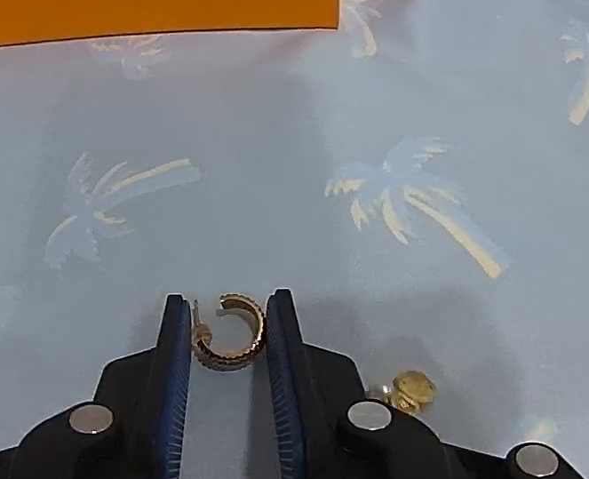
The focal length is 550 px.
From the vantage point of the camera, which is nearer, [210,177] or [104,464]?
[104,464]

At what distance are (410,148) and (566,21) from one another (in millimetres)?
99

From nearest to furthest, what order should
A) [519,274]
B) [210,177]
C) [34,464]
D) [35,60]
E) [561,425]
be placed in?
[34,464] → [561,425] → [519,274] → [210,177] → [35,60]

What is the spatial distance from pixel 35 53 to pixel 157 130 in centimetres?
8.6

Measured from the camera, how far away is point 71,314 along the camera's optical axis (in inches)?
5.46

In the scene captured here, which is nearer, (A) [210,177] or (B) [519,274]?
(B) [519,274]

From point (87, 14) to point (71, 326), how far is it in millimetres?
133

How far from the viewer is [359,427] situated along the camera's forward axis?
78mm

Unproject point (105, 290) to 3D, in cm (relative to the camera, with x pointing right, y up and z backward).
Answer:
(-5.1, -1.4, -14.2)

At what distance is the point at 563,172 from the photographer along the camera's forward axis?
0.495 ft

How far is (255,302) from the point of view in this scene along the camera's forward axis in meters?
0.14

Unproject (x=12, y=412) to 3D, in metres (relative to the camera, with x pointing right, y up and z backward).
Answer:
(-0.070, -0.047, -0.123)

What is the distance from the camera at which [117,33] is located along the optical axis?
206mm

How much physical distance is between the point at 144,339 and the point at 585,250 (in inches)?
4.69

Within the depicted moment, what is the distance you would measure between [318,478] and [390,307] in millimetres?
68

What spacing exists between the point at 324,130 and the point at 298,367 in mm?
93

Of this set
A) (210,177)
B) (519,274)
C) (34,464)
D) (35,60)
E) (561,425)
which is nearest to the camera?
(34,464)

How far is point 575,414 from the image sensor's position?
11.3 centimetres

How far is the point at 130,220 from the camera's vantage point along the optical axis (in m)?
0.15

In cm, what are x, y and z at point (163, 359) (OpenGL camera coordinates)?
(-2.3, -2.1, -9.3)

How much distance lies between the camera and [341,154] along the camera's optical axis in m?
0.16

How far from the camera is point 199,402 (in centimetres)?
12.4

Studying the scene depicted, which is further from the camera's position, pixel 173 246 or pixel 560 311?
pixel 173 246
